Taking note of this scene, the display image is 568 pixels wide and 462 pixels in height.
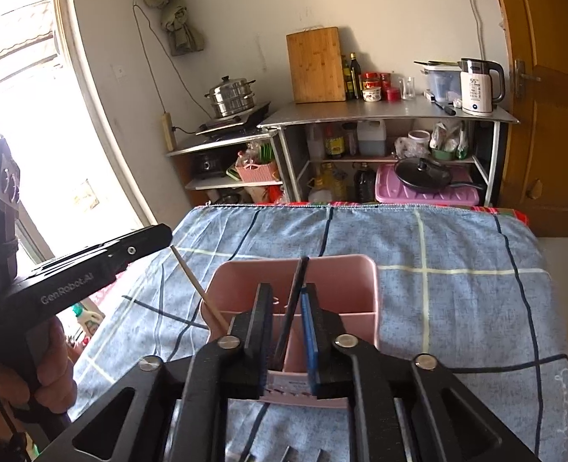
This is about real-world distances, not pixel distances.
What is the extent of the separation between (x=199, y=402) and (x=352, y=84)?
149.7cm

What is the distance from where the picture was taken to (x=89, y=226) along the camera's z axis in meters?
2.761

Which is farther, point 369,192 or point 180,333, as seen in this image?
point 369,192

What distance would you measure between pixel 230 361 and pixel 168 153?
1.559 metres

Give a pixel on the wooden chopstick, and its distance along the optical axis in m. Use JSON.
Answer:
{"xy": [198, 288], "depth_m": 0.215}

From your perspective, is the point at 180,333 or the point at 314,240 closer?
the point at 180,333

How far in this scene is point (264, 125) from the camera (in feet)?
3.735

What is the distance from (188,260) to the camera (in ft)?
1.624

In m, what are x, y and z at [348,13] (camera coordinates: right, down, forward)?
(0.346, -1.173, 1.001)

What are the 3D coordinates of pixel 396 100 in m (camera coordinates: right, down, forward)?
(0.573, -0.663, 1.111)

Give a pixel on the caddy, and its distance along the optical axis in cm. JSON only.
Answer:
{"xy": [353, 280], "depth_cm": 22.3}

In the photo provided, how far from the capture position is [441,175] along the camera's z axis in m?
1.056

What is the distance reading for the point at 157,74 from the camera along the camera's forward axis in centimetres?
121.4

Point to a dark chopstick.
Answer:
(292, 310)

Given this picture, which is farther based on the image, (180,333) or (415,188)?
(415,188)

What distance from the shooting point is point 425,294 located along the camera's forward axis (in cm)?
30.8

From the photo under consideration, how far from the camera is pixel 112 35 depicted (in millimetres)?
864

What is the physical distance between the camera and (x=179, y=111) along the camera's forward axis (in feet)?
4.682

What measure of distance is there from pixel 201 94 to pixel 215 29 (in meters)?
0.475

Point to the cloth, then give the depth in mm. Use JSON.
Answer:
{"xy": [454, 280], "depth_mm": 306}

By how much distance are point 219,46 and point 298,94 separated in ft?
2.106
